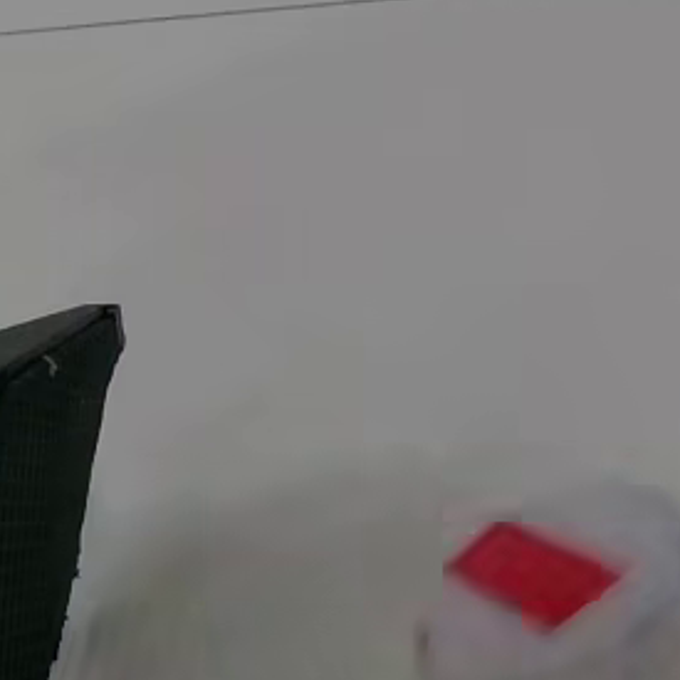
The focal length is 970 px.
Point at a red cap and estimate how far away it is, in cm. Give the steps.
Position in the image: (535, 574)
Endpoints: (471, 544), (588, 602)
Size in pixels = sqrt((588 - 471)^2 + (602 - 544)^2) = 131 px
Physical size ≈ 1.7 cm
Distance = focal length * physical size / size in pixels = 970 * 1.7 / 131 = 12.6 cm
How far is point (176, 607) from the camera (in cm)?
12.9
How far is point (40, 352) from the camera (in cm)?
8.1
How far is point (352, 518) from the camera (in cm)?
13.9
